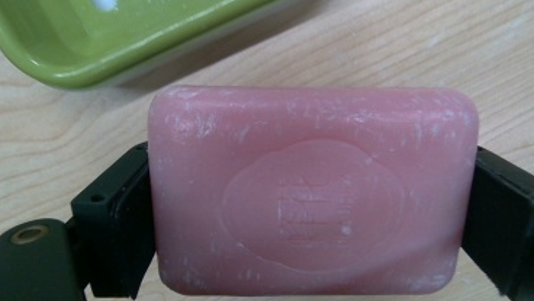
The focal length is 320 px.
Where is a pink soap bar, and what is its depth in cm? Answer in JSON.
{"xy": [311, 179], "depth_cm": 6.9}
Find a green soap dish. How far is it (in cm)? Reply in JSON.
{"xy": [79, 28], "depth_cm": 12.3}
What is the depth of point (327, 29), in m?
0.14
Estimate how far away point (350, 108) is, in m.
0.07
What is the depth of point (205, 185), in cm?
7.0
